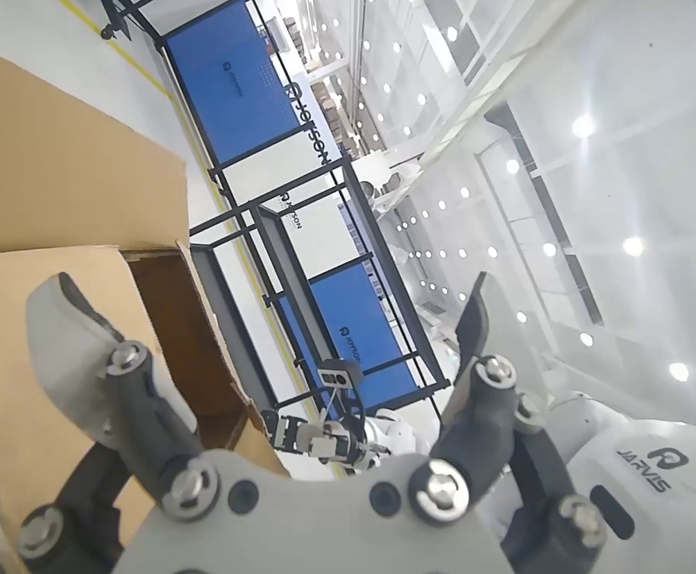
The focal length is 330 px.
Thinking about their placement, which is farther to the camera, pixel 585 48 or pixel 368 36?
pixel 368 36

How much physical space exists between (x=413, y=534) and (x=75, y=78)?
2297mm

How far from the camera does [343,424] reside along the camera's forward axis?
0.503 meters

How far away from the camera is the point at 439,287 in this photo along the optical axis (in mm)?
6638

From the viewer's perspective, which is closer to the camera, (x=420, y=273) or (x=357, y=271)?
(x=357, y=271)

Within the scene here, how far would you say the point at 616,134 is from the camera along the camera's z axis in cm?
434.3

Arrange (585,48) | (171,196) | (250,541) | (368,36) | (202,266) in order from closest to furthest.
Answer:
(250,541)
(171,196)
(202,266)
(585,48)
(368,36)

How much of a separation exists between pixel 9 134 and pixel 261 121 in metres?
3.174

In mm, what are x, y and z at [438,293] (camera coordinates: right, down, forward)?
(1737, 127, 6639)

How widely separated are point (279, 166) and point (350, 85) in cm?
391.3

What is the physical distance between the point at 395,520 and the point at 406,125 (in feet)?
23.433

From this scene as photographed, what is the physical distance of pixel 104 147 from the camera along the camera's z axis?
25.2 centimetres

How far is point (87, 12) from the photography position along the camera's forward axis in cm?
176.2

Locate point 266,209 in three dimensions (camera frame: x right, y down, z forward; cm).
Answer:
(-29.2, -28.0, 116.7)

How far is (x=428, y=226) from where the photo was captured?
6.579 metres

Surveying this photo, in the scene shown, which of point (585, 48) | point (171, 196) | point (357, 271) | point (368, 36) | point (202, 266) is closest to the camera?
point (171, 196)

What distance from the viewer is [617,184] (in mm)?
4515

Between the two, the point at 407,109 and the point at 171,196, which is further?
the point at 407,109

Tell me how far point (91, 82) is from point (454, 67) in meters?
5.381

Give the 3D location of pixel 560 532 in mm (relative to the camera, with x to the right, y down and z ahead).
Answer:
(42, 48, 68)

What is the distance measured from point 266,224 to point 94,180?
85.6 cm

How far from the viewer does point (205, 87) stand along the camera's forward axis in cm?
285.5

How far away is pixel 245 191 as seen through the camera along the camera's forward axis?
3.015 metres
